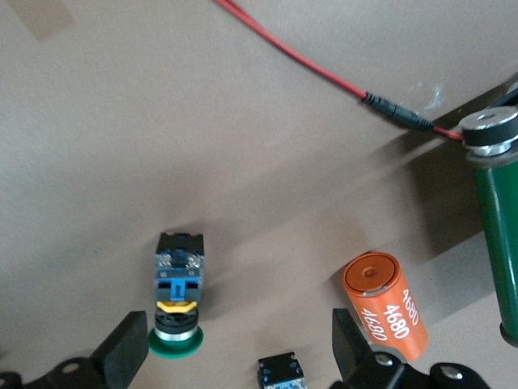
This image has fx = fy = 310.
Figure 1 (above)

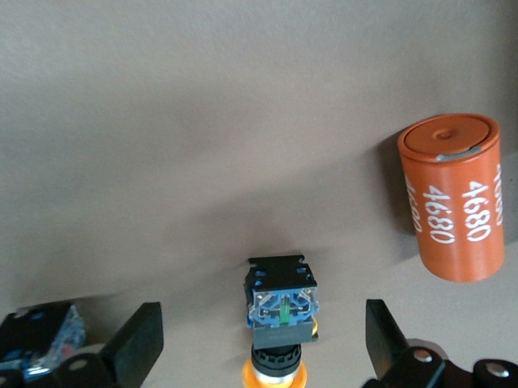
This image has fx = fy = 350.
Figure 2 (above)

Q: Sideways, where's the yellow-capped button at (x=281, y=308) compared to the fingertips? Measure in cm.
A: right by 0.7 cm
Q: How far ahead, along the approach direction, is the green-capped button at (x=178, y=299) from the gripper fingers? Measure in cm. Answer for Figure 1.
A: approx. 3.2 cm
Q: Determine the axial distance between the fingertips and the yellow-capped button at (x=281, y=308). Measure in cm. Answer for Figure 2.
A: approx. 1.1 cm
